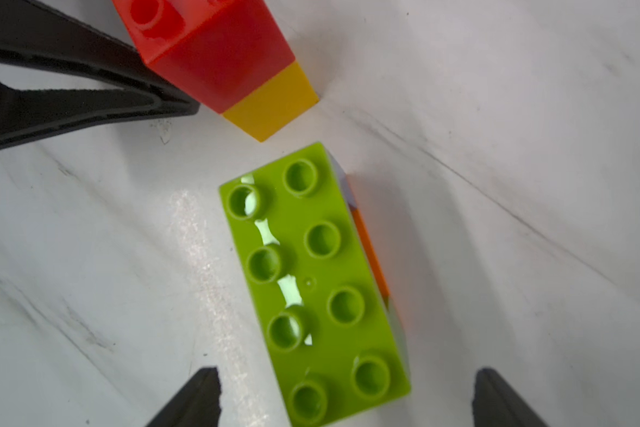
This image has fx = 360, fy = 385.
<question>Is the green lego brick @ (326, 316) too wide for fingers limited to a 1.4 centimeters opening? Write 1 for yes and 0 for no.</question>
<answer>1</answer>
<question>Relative to the photo, should the yellow brick @ (286, 94) be pushed down or up so it arrives at the green lego brick @ (326, 316)?</question>
<answer>down</answer>
<question>How does the yellow brick @ (286, 94) compare with the green lego brick @ (326, 316) in distance from the camera? Answer closer or farther.</question>
<answer>farther</answer>
